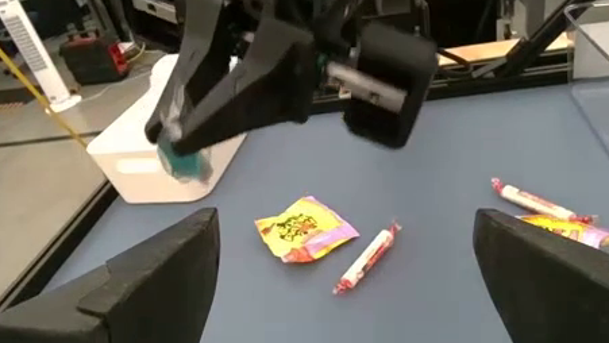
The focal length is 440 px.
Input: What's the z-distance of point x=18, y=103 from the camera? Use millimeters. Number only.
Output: 4079
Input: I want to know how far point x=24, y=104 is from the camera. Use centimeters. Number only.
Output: 403.7
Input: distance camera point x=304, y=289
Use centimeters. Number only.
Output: 36.9
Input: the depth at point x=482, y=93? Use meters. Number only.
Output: 0.565
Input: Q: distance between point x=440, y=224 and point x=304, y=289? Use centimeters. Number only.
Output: 13.5
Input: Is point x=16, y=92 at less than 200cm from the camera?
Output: No.
